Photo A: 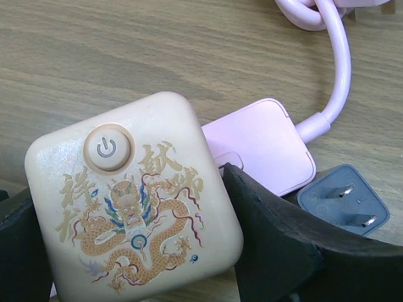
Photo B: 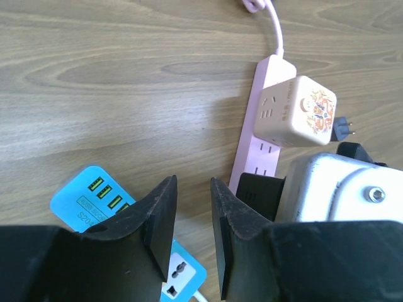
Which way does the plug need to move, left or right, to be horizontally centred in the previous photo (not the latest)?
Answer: left
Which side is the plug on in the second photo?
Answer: right
